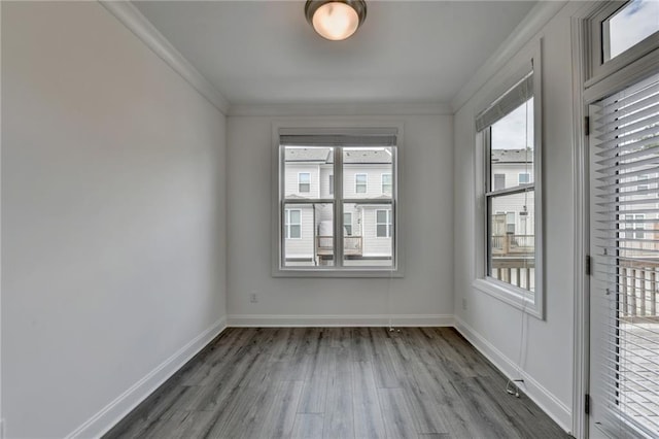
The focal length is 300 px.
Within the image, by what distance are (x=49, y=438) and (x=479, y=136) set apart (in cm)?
383

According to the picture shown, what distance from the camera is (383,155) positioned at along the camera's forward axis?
3.77 metres

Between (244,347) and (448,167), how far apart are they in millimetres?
3094

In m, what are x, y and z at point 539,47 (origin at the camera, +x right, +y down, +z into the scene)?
(1.45, -1.19, 2.07)

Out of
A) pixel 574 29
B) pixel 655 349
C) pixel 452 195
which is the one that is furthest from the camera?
pixel 452 195

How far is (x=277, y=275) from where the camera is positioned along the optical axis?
3.68m

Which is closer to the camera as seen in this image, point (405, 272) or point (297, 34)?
point (297, 34)

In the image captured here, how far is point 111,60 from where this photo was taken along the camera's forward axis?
1.86 meters

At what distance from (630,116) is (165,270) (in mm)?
3098

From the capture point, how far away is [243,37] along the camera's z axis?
229 centimetres

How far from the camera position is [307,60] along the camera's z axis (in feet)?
8.54

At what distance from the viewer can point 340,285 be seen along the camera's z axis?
3.69 metres

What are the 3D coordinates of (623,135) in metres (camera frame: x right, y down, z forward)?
(1.47, -0.42, 1.49)

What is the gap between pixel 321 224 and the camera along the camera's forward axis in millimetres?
3801

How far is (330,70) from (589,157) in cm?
209

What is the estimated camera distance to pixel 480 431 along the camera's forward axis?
183 cm

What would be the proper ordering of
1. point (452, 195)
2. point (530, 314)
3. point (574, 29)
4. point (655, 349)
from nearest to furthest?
point (655, 349)
point (574, 29)
point (530, 314)
point (452, 195)

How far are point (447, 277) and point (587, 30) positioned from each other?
2665 mm

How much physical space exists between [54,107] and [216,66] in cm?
154

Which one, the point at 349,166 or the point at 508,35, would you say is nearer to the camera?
the point at 508,35

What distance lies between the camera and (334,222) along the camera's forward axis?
149 inches

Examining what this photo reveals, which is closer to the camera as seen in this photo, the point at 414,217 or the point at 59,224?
the point at 59,224

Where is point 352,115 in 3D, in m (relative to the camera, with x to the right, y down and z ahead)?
(0.28, -1.27, 3.67)
